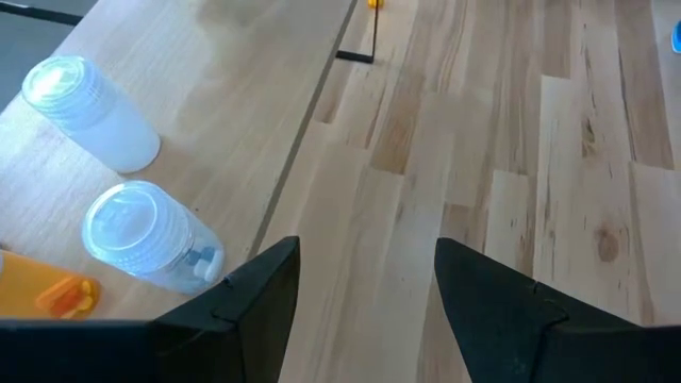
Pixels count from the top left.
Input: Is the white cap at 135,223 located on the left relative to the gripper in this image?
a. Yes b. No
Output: a
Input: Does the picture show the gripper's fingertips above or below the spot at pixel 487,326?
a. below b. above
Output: b
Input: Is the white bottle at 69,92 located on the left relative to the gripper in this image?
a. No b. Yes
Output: b
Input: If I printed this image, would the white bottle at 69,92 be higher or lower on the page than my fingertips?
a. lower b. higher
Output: b
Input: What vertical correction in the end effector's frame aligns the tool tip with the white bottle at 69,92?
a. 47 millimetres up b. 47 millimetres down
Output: a
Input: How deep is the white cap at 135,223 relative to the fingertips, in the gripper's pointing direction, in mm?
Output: 9 millimetres.
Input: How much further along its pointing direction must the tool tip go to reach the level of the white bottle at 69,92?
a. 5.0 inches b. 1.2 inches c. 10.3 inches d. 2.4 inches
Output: d
